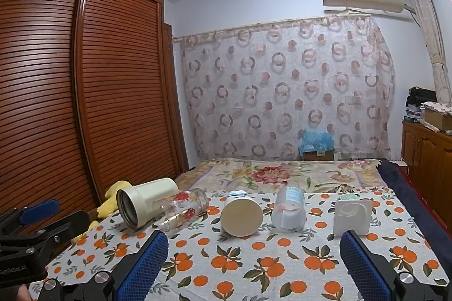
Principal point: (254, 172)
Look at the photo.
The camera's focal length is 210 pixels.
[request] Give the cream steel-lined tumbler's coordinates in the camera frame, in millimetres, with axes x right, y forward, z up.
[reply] [-220, 387, -61]
